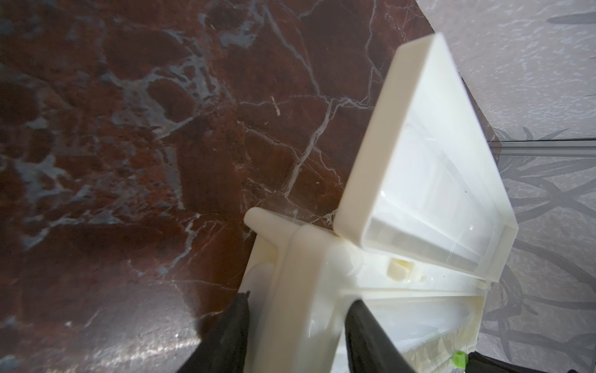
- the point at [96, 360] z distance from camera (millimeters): 97
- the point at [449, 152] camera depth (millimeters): 129
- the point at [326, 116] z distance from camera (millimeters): 165
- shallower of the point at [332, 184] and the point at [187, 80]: point at [187, 80]
